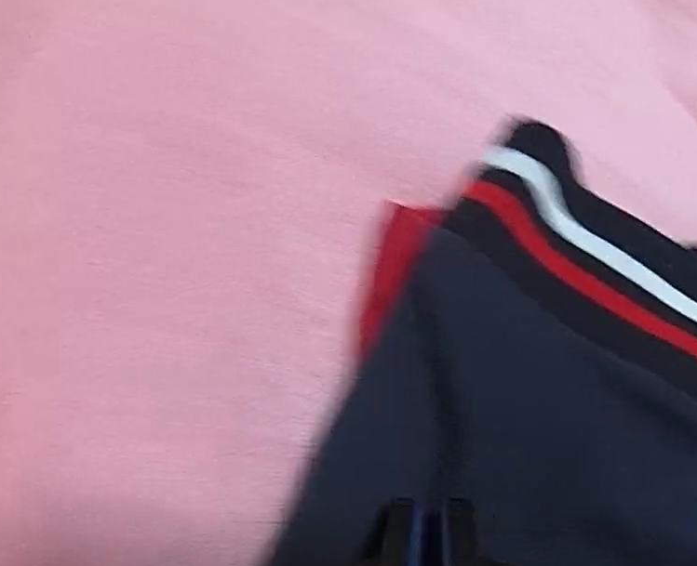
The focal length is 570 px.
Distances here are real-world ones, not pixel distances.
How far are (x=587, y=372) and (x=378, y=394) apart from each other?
0.167 feet

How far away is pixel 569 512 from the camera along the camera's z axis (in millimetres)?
116

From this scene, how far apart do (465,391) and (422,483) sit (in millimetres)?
23

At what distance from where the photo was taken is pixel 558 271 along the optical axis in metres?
0.140

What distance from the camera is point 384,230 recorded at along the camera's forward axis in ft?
0.479

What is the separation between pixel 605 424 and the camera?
12.3 centimetres

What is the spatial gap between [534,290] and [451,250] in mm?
23

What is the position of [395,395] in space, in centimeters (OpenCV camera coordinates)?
(1.0, 2.5, 12.7)

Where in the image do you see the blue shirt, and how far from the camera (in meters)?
(635, 480), 0.118 meters

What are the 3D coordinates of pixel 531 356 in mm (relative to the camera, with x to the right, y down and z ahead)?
(43, 17, 129)

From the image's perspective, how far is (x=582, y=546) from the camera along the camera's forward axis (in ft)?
0.381

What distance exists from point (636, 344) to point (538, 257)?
34mm

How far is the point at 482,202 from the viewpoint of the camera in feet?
0.483

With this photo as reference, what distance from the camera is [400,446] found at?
122mm

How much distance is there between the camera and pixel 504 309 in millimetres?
135

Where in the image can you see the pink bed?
[75, 331]
